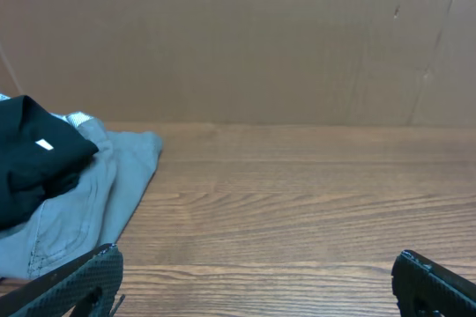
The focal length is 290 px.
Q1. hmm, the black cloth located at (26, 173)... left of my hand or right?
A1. left

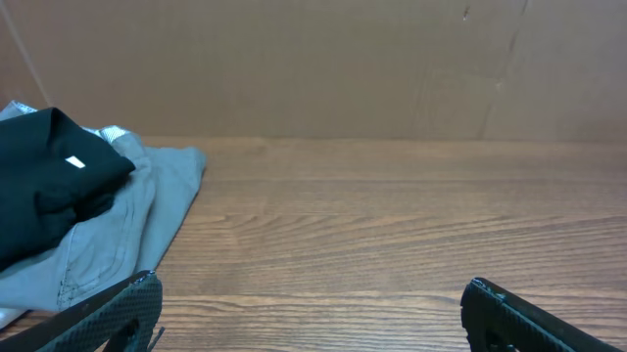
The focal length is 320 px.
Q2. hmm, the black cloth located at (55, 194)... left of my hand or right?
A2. left

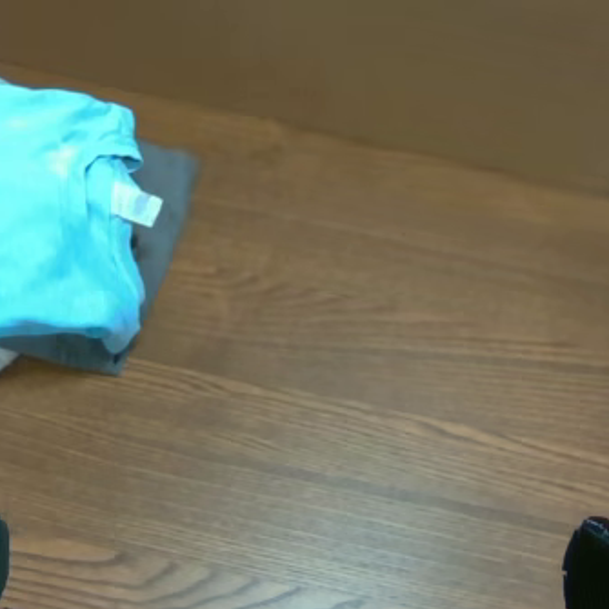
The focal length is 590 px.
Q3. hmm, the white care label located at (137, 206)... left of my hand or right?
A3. left

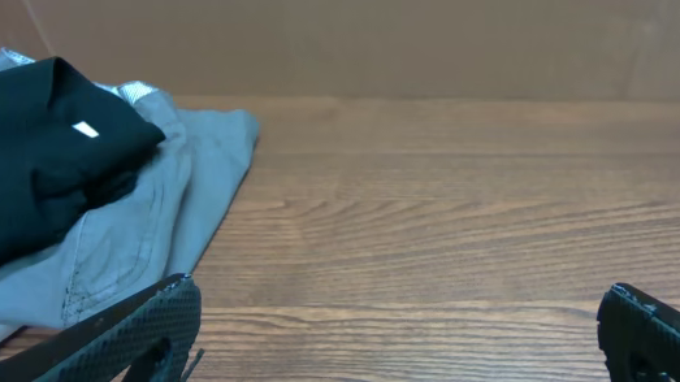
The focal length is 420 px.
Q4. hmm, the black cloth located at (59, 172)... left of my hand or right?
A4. left

